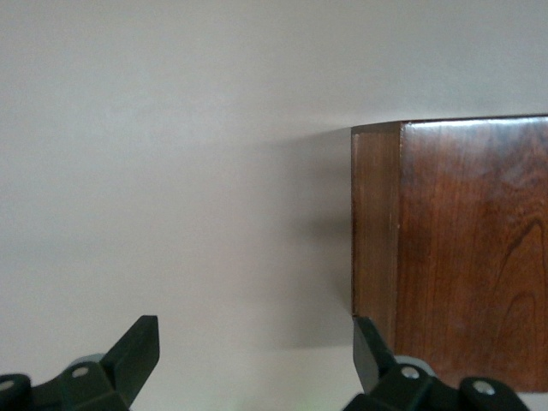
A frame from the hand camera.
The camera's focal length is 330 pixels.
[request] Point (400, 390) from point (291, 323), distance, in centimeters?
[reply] The distance is about 55.5 cm.
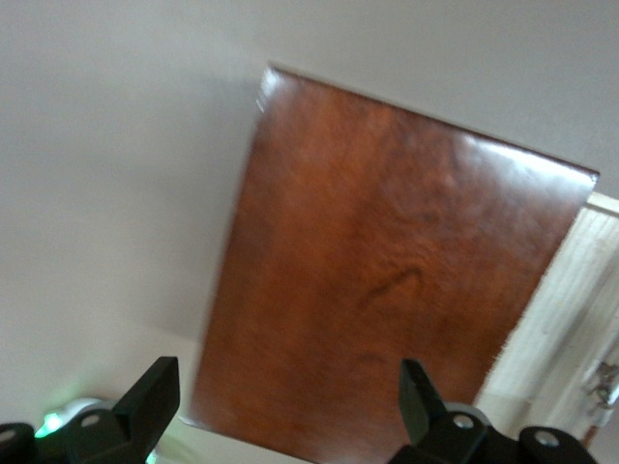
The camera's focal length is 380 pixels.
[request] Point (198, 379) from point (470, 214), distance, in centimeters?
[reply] The distance is about 28.8 cm.
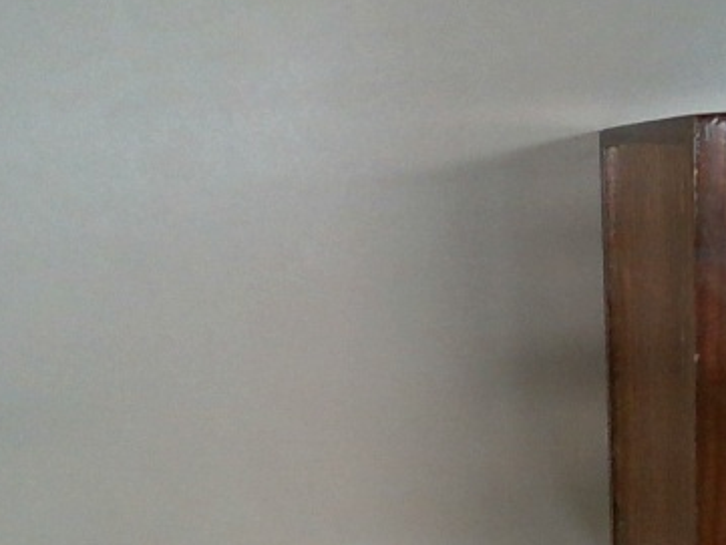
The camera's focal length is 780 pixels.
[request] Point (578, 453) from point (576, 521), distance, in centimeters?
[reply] The distance is about 5.9 cm.
